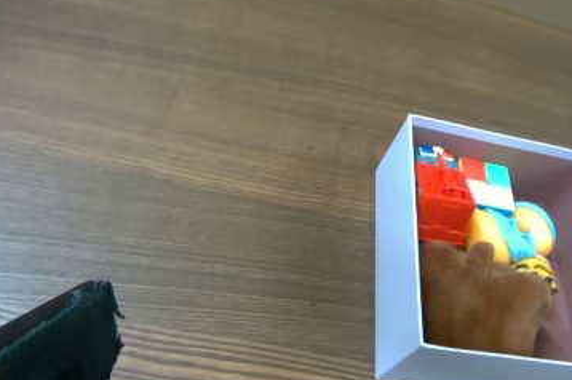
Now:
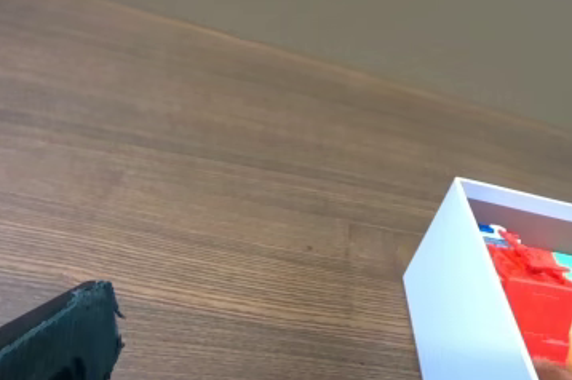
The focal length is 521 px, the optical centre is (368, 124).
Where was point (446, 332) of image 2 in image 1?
[389, 219]
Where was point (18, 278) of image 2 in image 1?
[120, 170]
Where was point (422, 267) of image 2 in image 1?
[385, 169]
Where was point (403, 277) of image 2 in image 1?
[375, 171]
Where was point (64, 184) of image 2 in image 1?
[139, 99]
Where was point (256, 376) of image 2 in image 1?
[267, 235]
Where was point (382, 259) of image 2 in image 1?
[363, 156]
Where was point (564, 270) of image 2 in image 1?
[470, 189]
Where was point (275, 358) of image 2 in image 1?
[280, 225]
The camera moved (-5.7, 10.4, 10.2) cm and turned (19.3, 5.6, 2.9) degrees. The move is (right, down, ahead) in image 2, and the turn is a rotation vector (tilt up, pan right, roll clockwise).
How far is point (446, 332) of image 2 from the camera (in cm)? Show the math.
Same point in image 1: (389, 219)
Lens distortion: small
Corrected for the turn = (389, 219) rotated by (-19.3, -5.6, -2.9) degrees = (347, 420)
Shift in x = 347 - 446 = -99 px
Pixels from centre = 347 - 368 = -21 px
Depth = (focal length * move right - pixels from centre * move ahead) / shift = (521 * (-5.7) - (-21) * 10.2) / (-99) = (-2969.7 - (-214.2)) / (-99) = -2755.5 / (-99) = 27.8 cm
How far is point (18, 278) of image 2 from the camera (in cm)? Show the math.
Same point in image 1: (120, 170)
Lens distortion: small
Corrected for the turn = (120, 170) rotated by (-19.3, -5.6, -2.9) degrees = (32, 385)
Shift in y = 385 - 278 = 107 px
Pixels from centre = 385 - 124 = 261 px
Depth = (focal length * move down - pixels from centre * move ahead) / shift = (521 * 10.4 - 261 * 10.2) / 107 = (5418.4 - 2662.2) / 107 = 2756.2 / 107 = 25.8 cm
